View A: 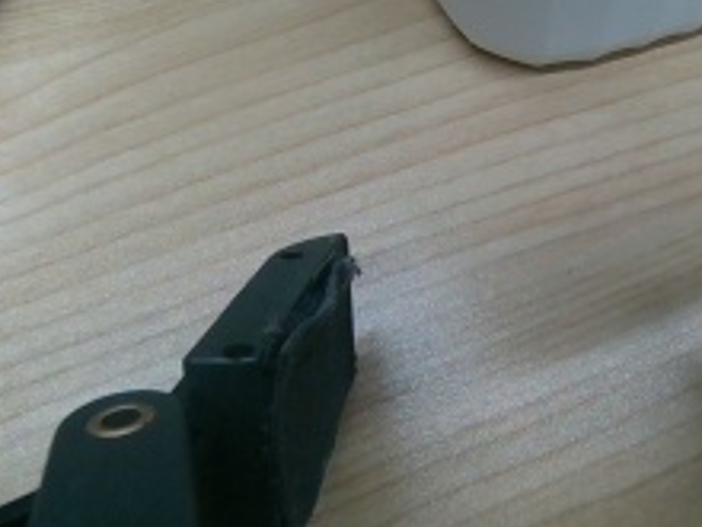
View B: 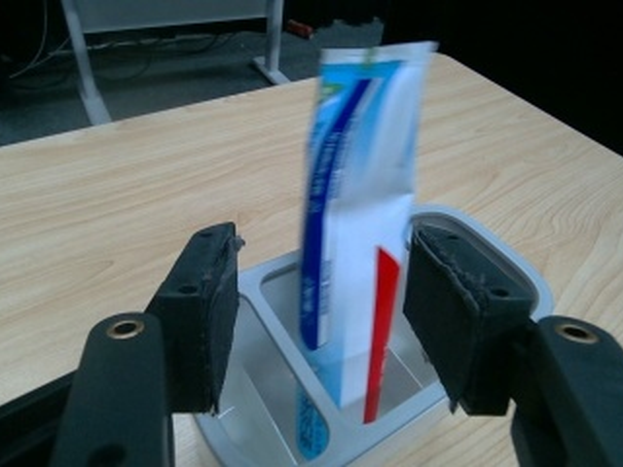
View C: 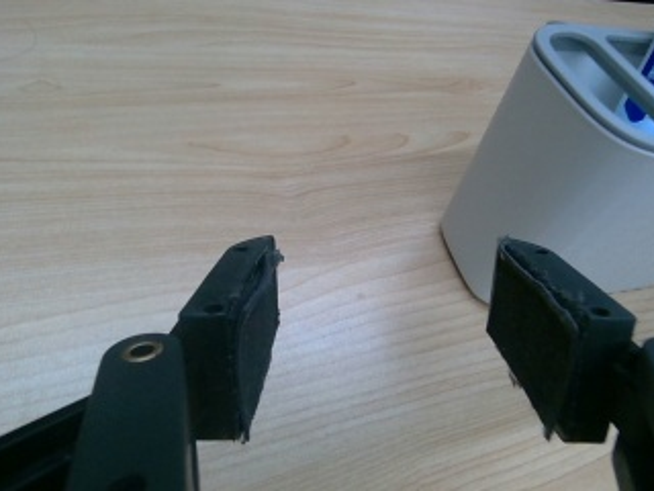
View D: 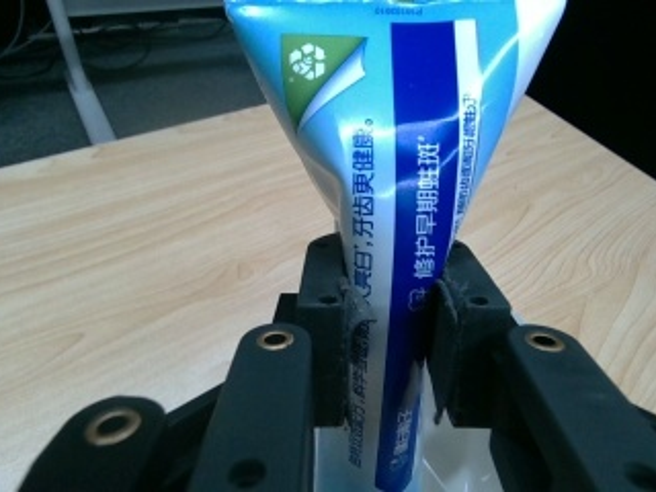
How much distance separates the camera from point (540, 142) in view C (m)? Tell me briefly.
0.166m.
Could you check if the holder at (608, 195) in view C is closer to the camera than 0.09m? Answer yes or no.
no
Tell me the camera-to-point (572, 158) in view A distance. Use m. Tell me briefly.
Roughly 0.123m.
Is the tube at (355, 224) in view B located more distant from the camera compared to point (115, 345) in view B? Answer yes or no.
yes
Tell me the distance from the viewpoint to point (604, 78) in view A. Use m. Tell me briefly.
0.131m or so.
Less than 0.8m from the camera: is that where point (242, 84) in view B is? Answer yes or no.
no
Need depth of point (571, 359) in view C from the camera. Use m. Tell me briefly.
Its depth is about 0.070m.
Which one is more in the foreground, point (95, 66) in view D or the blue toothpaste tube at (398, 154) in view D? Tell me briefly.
Closer: the blue toothpaste tube at (398, 154) in view D
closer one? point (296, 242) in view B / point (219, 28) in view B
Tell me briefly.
Closer: point (296, 242) in view B
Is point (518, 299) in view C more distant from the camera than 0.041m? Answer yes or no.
yes
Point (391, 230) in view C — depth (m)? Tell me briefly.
Around 0.247m.
